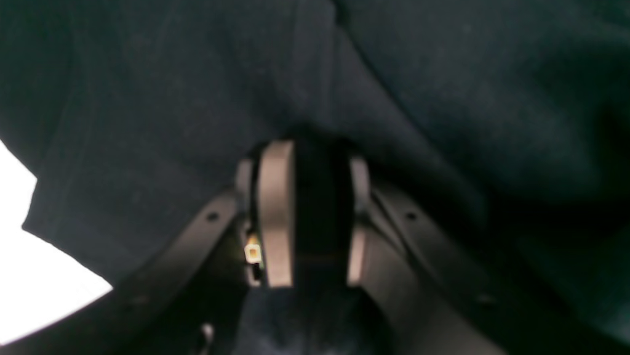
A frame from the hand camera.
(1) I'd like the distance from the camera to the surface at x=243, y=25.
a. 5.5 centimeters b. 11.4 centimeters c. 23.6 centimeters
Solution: b.
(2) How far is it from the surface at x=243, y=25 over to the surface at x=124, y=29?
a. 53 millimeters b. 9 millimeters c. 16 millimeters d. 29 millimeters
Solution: a.
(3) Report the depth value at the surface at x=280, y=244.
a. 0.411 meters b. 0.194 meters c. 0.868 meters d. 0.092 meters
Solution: d.
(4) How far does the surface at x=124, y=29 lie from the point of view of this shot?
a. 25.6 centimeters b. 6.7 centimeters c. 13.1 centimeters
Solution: c.
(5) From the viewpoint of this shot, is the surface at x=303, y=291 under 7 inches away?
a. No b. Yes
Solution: b.
